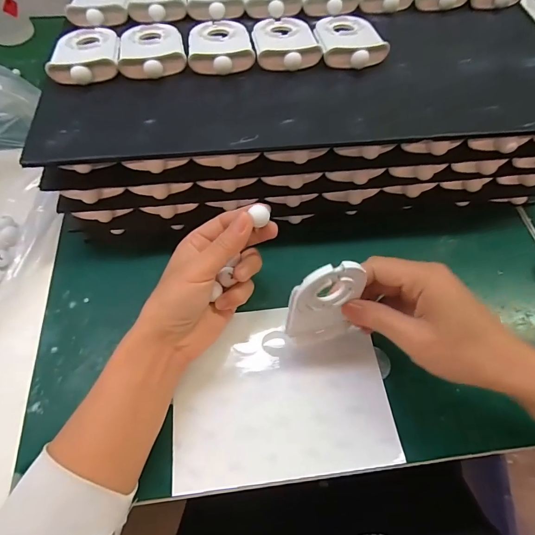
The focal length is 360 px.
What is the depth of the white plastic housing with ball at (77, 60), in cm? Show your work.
Opposite edges: (45, 65), (117, 65)
True size ~ 6.6 cm
Size in pixels = 117 - 45 = 72 px
Distance from the camera = focal length * true size / size in pixels = 360 * 6.6 / 72 = 33.0 cm
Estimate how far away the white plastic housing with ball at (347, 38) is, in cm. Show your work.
Opposite edges: (319, 43), (388, 43)
True size ~ 6.6 cm
Size in pixels = 388 - 319 = 69 px
Distance from the camera = focal length * true size / size in pixels = 360 * 6.6 / 69 = 34.4 cm
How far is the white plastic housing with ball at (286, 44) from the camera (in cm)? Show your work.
Opposite edges: (254, 46), (320, 46)
True size ~ 6.2 cm
Size in pixels = 320 - 254 = 66 px
Distance from the camera = focal length * true size / size in pixels = 360 * 6.2 / 66 = 33.8 cm
